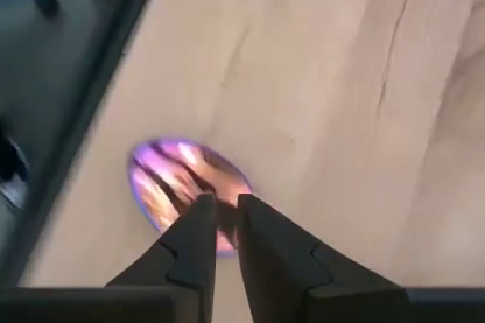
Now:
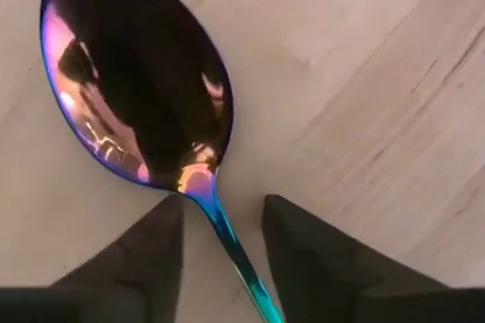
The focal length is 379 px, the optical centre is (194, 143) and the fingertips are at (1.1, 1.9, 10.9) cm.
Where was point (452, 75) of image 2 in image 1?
[381, 103]
